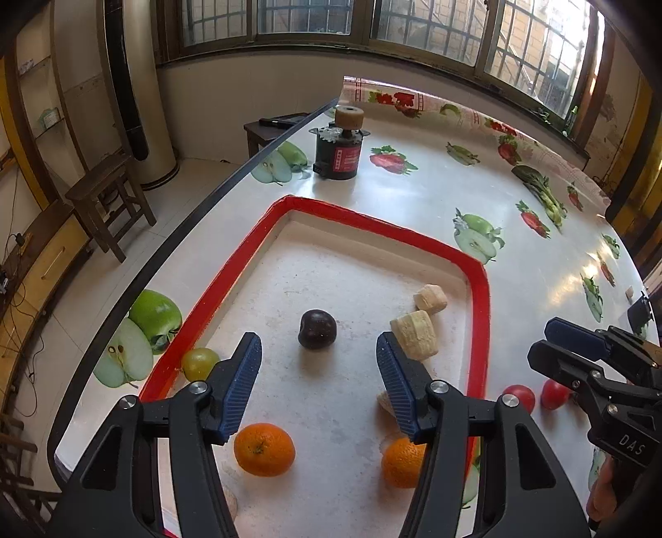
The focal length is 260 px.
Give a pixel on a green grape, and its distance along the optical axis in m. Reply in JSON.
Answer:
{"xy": [200, 363], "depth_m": 0.144}

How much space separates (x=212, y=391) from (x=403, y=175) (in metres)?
0.351

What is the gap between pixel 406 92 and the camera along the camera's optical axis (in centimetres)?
38.6

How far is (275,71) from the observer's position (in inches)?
42.52

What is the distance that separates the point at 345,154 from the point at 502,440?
0.304m

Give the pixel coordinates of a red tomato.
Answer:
(519, 397)

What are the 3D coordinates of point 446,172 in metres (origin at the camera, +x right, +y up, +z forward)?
(0.209, 0.161, 0.356)

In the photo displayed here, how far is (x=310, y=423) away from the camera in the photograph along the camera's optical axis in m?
0.146

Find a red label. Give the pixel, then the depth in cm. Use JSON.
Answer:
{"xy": [340, 151], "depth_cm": 28.0}

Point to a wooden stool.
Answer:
(103, 177)

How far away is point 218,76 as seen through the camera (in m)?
1.151

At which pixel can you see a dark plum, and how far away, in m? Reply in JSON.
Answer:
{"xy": [317, 329], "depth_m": 0.166}

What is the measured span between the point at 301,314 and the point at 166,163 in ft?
6.205

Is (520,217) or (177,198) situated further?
(177,198)

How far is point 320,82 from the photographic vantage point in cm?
108.4

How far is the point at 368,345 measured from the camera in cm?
18.2

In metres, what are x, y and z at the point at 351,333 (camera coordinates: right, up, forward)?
(0.025, -0.047, 0.188)

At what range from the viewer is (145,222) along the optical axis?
51.45 inches

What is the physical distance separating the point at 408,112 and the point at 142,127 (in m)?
1.626

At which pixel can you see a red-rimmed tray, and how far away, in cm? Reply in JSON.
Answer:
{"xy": [480, 290], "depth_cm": 19.6}

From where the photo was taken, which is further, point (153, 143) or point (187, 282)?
point (153, 143)

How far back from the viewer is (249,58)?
1033 millimetres

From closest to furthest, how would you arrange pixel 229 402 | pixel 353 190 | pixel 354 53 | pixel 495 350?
pixel 229 402, pixel 495 350, pixel 353 190, pixel 354 53
